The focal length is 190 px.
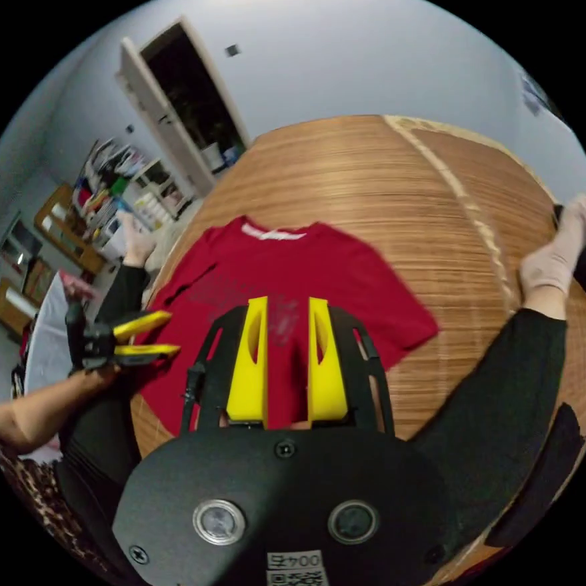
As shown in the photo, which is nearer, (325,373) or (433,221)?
(325,373)

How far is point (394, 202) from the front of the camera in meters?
0.31

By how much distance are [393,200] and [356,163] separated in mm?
201

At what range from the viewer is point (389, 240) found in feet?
0.87

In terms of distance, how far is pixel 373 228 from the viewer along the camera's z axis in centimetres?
28.8

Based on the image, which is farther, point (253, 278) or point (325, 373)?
point (253, 278)

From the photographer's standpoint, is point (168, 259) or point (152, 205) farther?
point (152, 205)

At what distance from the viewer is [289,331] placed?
23.6 cm

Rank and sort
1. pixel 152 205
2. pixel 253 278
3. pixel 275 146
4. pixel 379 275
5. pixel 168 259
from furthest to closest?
1. pixel 152 205
2. pixel 275 146
3. pixel 168 259
4. pixel 253 278
5. pixel 379 275

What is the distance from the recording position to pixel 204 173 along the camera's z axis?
118.1 centimetres

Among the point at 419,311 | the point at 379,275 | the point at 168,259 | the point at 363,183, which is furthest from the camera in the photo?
the point at 168,259

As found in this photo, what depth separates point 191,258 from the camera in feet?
1.19

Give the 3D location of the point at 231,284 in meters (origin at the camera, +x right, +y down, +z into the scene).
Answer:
(-0.106, -0.016, 0.307)

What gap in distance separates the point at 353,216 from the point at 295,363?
269 mm

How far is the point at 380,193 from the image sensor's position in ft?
1.08

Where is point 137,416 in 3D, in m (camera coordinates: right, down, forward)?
(-0.301, 0.230, 0.228)

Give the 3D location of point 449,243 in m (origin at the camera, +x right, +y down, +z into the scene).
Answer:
(0.250, -0.084, 0.230)

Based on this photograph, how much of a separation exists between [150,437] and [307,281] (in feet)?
1.27

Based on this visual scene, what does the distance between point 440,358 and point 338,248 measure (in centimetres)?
20.6

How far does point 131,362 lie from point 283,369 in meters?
0.23

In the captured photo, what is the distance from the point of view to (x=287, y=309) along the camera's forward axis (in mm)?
253

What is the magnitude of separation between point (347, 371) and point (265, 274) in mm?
242

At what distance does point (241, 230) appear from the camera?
37.2 centimetres
